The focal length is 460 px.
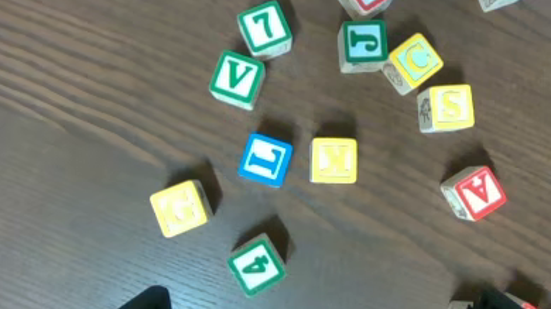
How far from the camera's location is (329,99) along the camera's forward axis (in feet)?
1.12

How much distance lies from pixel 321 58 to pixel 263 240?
0.462 feet

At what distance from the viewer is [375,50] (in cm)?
31.3

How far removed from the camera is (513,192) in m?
0.34

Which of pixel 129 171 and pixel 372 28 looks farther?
pixel 129 171

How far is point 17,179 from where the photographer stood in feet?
1.12

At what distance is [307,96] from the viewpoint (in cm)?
34.2

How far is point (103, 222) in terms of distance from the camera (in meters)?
0.34

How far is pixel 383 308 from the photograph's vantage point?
0.33m

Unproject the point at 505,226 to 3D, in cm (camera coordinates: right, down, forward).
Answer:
(17.5, 5.5, 33.6)

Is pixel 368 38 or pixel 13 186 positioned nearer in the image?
pixel 368 38

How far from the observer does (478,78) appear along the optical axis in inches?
13.45

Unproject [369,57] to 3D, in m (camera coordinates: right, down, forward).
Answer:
(0.065, -0.067, 0.313)

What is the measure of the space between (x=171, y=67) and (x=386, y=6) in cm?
16.6

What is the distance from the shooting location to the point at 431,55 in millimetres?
312

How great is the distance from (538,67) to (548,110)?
3.5 cm

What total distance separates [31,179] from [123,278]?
9.6cm

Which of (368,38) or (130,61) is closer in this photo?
(368,38)

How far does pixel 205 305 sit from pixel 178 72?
170 mm

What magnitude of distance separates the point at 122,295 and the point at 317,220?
148 mm

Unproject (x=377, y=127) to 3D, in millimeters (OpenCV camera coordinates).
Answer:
(78, -20, 341)
